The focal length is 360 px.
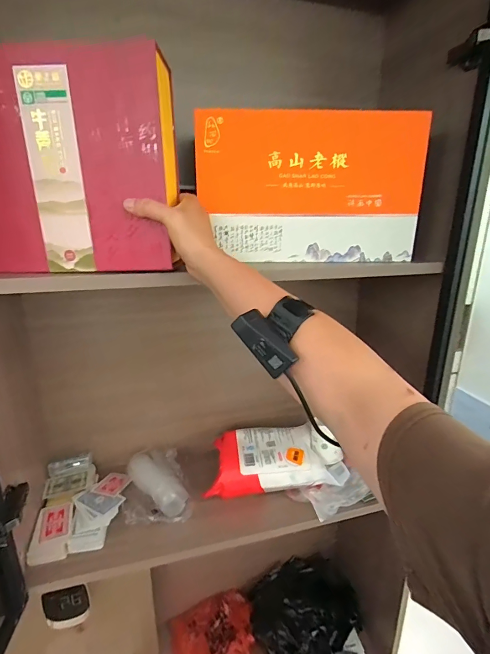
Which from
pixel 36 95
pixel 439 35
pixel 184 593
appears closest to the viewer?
pixel 36 95

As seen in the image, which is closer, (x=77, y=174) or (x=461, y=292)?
(x=77, y=174)

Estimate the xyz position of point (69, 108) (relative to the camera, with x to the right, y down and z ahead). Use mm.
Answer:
(-200, -248, 408)

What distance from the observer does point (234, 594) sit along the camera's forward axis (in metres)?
0.991

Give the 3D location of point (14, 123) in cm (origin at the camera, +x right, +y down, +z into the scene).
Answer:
(-26.4, -23.4, 41.2)

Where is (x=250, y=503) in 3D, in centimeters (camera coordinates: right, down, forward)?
(1.2, 35.8, 72.8)

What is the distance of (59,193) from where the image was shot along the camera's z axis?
0.436m

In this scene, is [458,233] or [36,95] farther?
[458,233]

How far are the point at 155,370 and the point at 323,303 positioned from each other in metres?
0.452

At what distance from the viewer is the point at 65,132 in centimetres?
41.5

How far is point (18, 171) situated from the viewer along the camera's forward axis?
42.7 centimetres

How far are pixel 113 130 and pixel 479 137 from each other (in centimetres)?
52.1

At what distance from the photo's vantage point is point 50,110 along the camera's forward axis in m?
0.408

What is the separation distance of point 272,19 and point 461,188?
0.696 metres

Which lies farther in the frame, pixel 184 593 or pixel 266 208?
pixel 184 593

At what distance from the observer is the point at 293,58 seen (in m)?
0.915

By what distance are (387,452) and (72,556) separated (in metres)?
0.581

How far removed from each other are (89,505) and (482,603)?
2.151 feet

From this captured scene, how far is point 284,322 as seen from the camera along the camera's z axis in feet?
1.242

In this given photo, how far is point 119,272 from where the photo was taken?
0.464 metres

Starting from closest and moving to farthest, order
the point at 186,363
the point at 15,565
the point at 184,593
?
1. the point at 15,565
2. the point at 186,363
3. the point at 184,593

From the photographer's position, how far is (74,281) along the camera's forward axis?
460 millimetres

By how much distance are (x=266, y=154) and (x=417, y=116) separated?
0.239 meters
